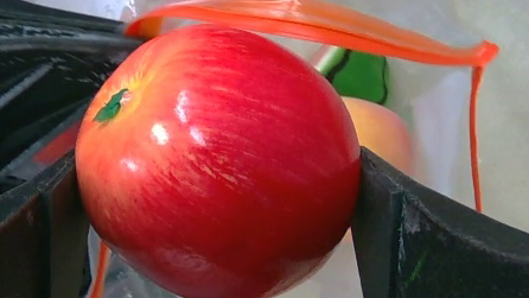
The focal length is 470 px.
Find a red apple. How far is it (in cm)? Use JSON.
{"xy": [220, 156], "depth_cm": 9.9}
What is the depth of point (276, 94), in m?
0.11
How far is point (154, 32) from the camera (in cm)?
15.7
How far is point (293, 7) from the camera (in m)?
0.14
